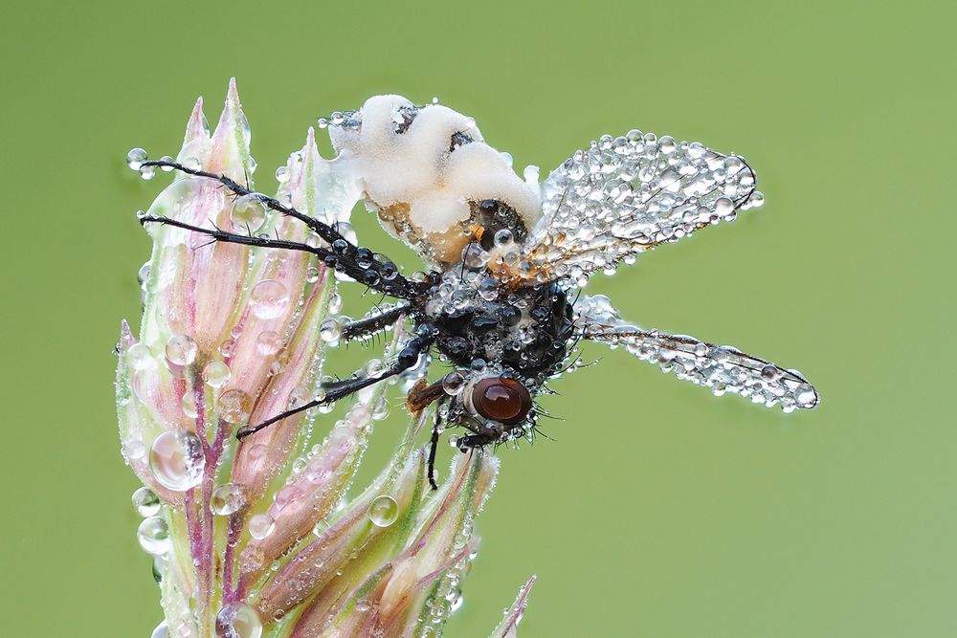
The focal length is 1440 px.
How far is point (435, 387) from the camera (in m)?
0.028
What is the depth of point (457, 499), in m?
0.025
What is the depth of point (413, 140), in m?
0.030
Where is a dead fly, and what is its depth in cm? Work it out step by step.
Position in the image: (510, 258)
Edges: (146, 215), (812, 387)
Size in pixels = sqrt((812 - 146)**2 + (387 - 215)**2) = 688 px
Physical size ~ 1.4 cm
Depth = focal length * physical size / size in pixels = 1440 * 1.4 / 688 = 2.9 cm
